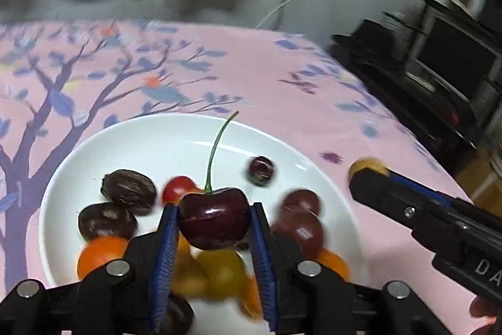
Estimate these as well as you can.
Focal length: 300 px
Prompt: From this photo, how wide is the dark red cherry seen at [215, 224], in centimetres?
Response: 2.8cm wide.

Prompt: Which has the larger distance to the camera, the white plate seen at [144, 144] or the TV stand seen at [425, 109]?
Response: The TV stand is the more distant one.

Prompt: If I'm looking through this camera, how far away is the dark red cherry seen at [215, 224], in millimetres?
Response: 109mm from the camera.

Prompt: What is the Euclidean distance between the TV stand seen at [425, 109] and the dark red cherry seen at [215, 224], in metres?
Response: About 1.083m.

